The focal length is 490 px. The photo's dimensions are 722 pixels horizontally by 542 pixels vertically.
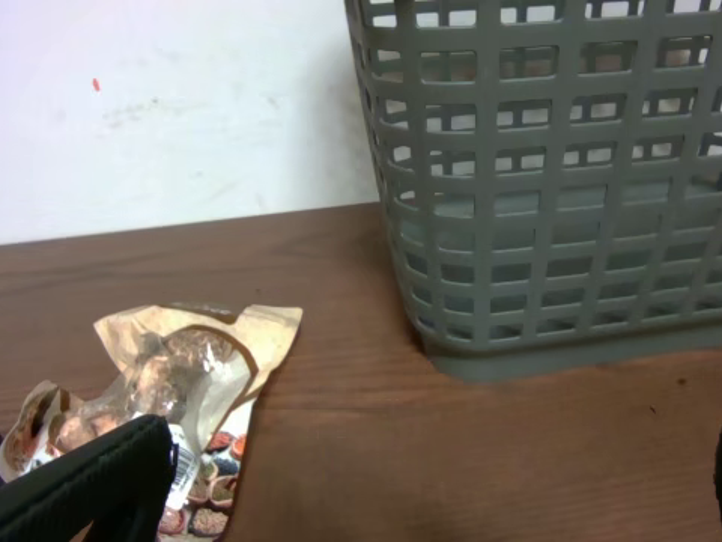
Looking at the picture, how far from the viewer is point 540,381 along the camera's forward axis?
0.330m

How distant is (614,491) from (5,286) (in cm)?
58.1

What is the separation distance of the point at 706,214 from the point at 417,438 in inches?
8.67

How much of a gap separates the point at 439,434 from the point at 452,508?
5.1cm

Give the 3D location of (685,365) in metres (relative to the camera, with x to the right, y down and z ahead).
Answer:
(0.231, 0.067, 0.327)

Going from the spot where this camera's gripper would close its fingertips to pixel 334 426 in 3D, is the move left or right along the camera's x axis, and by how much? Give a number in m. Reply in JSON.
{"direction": "left", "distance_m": 0.024}

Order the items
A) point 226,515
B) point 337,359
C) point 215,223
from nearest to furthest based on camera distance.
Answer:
point 226,515
point 337,359
point 215,223

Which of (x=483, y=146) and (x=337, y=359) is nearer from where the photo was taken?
(x=483, y=146)

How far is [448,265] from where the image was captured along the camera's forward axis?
28.6cm

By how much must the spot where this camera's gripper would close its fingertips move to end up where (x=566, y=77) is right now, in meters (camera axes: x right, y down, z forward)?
(0.084, -0.120, 0.115)

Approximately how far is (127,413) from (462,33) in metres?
0.270

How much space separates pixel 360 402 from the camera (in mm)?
334

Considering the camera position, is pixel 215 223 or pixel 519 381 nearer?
pixel 519 381

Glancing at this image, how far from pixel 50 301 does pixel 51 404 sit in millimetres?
247

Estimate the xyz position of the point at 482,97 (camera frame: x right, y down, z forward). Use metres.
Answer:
(0.054, -0.077, 0.213)

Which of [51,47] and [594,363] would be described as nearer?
[594,363]

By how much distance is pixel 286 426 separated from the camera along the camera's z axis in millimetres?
323

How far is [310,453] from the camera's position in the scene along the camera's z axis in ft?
0.993

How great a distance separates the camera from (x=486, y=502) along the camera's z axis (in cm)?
26.0

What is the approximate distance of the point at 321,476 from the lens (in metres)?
0.288

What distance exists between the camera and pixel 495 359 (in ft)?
1.063

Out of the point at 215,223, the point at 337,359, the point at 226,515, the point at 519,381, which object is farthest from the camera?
the point at 215,223

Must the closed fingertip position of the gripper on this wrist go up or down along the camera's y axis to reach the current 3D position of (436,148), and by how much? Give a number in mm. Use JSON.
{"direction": "up", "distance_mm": 93}

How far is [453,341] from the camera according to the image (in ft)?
1.025

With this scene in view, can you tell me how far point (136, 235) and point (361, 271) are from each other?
0.300 meters

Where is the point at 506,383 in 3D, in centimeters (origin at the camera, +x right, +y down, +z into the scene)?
(10.2, 7.8, 33.4)

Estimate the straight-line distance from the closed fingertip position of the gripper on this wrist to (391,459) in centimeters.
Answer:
21.2
